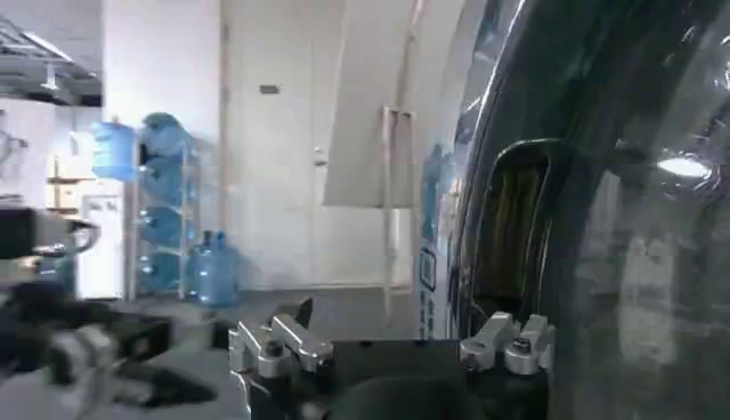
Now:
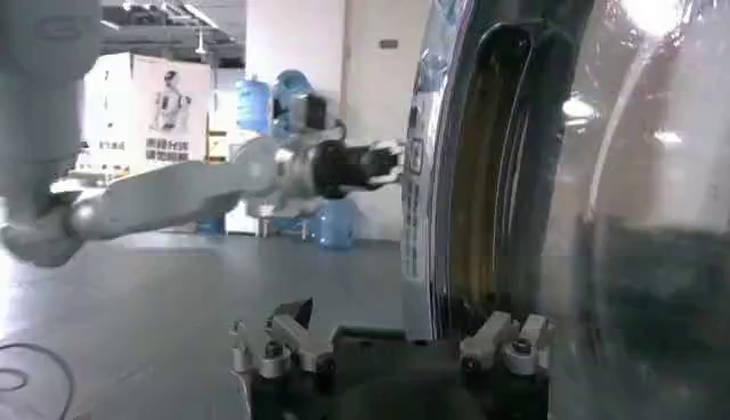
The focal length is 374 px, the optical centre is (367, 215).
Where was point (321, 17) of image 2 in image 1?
[194, 59]
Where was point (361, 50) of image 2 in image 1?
[241, 95]
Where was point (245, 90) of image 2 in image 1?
[103, 134]
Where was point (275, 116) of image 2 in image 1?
[142, 163]
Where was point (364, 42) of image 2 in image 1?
[244, 87]
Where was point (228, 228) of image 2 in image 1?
[82, 295]
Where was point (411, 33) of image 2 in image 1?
[295, 79]
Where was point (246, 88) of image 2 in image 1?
[105, 131]
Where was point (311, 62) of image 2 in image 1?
[184, 105]
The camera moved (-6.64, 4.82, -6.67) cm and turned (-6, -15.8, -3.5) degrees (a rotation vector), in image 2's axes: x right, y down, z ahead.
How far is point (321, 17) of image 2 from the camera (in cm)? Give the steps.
Same point in image 1: (194, 59)
Lens distortion: small
With the camera's turn undone = (194, 59) rotated by (6, 15.8, 3.5) degrees = (313, 19)
Disparity in x = 313 - 321 = -8 px, too small to triangulate
Depth: about 308.0 cm
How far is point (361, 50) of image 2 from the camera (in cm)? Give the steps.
Same point in image 1: (241, 95)
Lens distortion: small
With the camera's turn undone = (241, 95) rotated by (6, 15.8, 3.5) degrees = (354, 53)
Disparity in x = 354 - 361 = -7 px, too small to triangulate
Depth: about 319.5 cm
